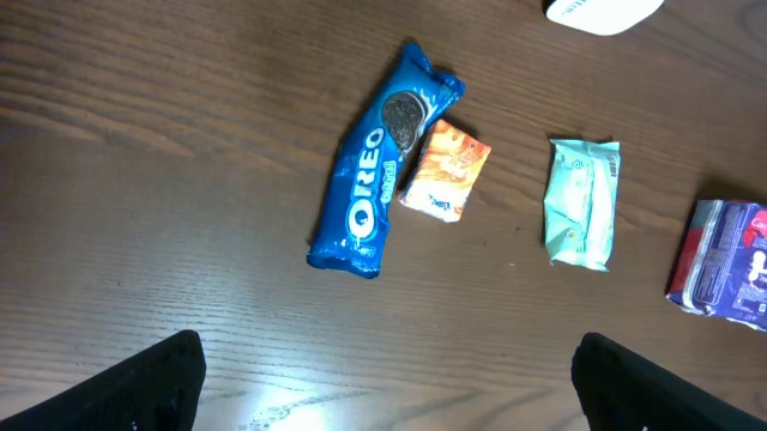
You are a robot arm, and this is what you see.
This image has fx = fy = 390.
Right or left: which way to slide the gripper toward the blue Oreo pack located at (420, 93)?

Right.

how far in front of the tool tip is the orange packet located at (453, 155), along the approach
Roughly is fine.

~0.23 metres.

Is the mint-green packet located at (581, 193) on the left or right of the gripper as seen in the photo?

Right.

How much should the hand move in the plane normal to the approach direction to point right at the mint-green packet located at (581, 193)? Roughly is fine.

0.18 metres right; 0.07 metres down.

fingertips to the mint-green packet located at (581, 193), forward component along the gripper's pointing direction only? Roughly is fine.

~0.26 metres.

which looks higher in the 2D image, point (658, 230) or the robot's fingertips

Point (658, 230).

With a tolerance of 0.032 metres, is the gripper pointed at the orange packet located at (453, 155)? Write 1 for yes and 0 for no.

0

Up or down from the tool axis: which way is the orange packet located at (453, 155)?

Down.

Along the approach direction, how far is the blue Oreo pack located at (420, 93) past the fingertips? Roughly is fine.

~0.24 metres.

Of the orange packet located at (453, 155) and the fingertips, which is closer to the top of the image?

The orange packet located at (453, 155).

